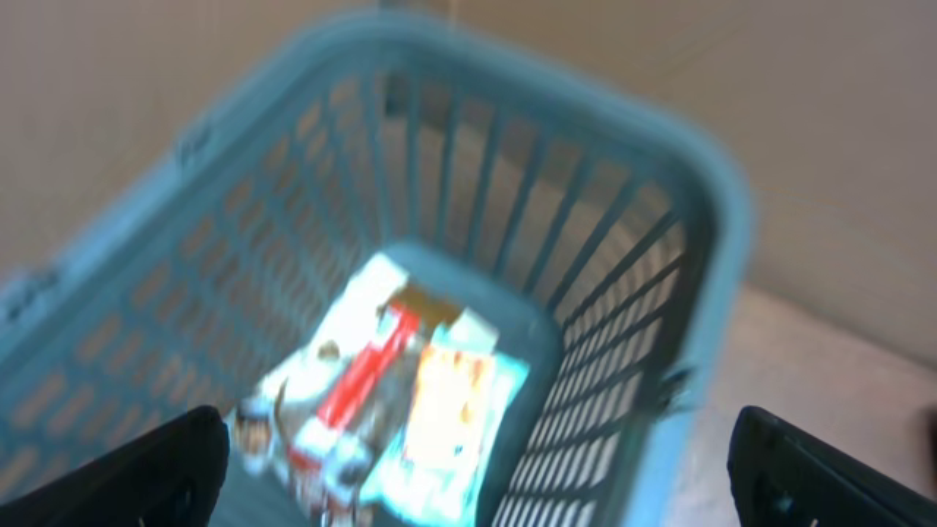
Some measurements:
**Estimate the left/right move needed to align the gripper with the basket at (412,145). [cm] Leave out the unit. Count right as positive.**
-4.9

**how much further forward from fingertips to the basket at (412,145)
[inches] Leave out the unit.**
13.1

